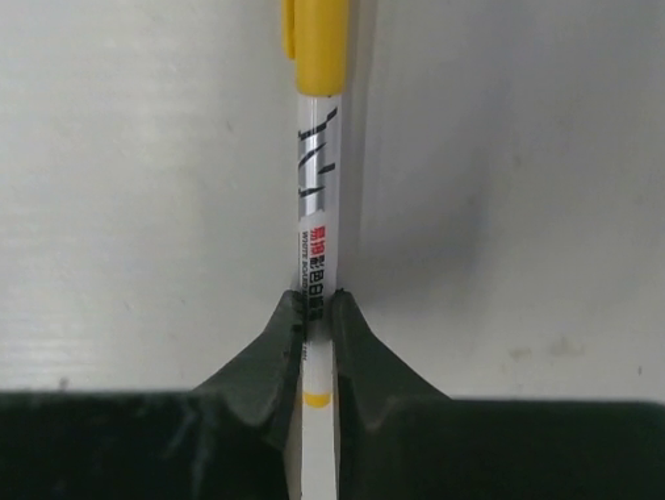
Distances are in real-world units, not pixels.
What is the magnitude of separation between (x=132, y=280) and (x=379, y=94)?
3.49 inches

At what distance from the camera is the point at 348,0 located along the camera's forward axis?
107 mm

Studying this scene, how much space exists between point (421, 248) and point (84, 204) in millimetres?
92

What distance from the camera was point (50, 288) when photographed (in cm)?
15.1

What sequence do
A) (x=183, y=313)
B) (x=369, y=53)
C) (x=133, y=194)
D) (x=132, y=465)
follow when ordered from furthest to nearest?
(x=183, y=313)
(x=133, y=194)
(x=369, y=53)
(x=132, y=465)

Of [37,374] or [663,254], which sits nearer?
[663,254]

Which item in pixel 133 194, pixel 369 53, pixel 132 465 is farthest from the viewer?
pixel 133 194

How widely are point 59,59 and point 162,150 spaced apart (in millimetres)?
30

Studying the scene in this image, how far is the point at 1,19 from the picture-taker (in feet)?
0.362

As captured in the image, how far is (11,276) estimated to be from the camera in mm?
149

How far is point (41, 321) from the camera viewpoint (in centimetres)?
15.8

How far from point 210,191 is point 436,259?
0.064 metres

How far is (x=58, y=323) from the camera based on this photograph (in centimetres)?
15.9

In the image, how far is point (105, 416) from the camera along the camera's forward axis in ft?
0.110

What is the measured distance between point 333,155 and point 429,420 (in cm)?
9.4

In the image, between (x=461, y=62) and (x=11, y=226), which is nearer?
(x=461, y=62)

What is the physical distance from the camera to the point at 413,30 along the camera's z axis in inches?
4.36

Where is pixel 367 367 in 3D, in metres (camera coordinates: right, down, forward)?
(0.006, 0.020, 0.089)

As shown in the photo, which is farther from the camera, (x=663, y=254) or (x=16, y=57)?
(x=663, y=254)

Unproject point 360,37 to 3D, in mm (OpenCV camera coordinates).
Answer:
(6, -47, 111)

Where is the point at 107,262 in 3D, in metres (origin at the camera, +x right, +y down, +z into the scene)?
(-0.065, 0.004, 0.146)

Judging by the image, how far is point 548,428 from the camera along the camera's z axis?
0.110 feet

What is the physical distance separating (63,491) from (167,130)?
0.106 meters
